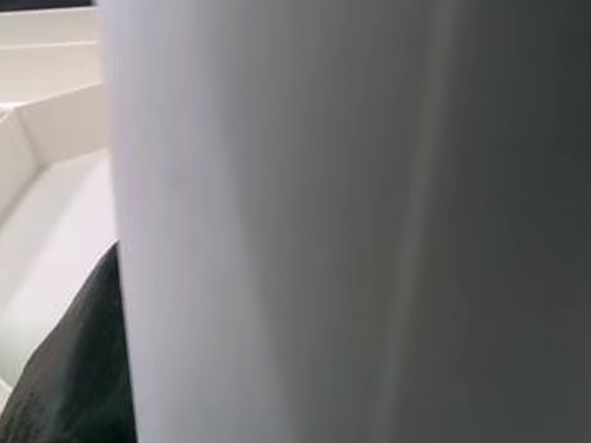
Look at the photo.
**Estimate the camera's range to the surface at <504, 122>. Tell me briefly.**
About 48 millimetres from the camera.

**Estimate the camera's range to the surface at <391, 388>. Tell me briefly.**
About 59 millimetres from the camera.

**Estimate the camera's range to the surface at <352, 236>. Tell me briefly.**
About 53 millimetres from the camera.

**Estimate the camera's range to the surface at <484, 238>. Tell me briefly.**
About 52 millimetres from the camera.

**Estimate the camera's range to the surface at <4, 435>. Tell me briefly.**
About 70 millimetres from the camera.

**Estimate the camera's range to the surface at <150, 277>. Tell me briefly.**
About 64 millimetres from the camera.

